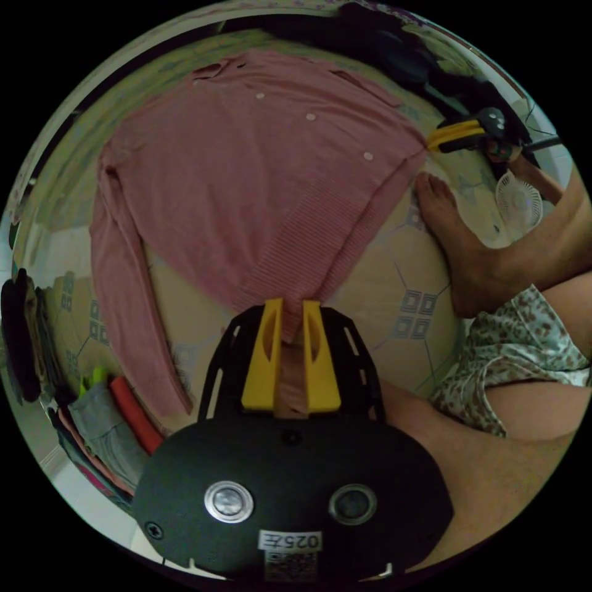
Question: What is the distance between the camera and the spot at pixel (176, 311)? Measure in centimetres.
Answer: 18.2

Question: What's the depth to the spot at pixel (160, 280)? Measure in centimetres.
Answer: 17.7

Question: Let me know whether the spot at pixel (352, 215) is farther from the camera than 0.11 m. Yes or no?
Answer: Yes

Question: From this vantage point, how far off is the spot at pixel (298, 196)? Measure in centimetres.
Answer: 18.5

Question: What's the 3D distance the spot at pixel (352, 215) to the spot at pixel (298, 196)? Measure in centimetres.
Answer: 7.1

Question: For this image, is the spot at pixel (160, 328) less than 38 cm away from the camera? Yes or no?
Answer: Yes

